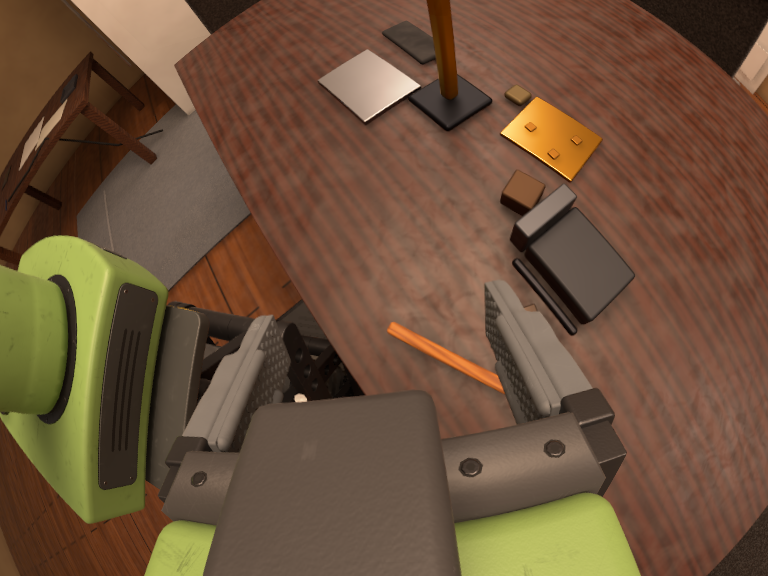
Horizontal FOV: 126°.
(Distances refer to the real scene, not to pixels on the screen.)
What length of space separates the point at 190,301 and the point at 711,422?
181.7cm

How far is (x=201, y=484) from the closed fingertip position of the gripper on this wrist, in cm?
10.6

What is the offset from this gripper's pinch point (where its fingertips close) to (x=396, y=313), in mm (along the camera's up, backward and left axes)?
(-18, -323, -18)

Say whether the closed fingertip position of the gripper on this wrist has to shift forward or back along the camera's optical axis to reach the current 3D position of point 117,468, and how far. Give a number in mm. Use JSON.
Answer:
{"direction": "forward", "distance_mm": 63}

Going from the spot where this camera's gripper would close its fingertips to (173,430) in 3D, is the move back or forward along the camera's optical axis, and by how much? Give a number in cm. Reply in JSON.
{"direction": "forward", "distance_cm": 11.2}

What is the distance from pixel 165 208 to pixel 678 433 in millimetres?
2199

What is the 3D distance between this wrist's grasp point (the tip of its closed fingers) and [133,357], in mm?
243

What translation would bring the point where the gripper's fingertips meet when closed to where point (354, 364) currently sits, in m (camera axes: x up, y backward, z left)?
(-0.089, -0.318, 0.040)

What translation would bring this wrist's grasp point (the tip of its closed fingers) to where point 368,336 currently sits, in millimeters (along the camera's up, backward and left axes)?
(-50, -323, 20)

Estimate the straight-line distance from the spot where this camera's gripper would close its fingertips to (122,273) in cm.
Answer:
23.6

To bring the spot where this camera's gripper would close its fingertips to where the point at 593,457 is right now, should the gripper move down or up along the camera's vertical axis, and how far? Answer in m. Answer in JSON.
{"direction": "down", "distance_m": 0.017}

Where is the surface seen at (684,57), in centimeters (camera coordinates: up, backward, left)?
(54.0, -46.9, -70.4)

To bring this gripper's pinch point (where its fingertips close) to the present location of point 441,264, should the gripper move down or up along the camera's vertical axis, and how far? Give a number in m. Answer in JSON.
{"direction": "up", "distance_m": 0.050}

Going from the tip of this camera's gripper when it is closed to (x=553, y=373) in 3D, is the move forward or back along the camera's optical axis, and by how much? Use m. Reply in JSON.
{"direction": "back", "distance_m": 0.067}

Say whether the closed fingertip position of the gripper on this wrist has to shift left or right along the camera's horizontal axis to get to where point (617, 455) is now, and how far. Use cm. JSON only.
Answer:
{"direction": "right", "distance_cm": 5.6}

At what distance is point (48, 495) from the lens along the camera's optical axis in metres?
1.473

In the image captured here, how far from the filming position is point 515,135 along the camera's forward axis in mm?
498

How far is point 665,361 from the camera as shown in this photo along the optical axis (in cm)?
37.6

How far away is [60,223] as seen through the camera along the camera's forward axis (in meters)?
2.052

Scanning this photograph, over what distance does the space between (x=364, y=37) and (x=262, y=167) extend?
1.265 feet
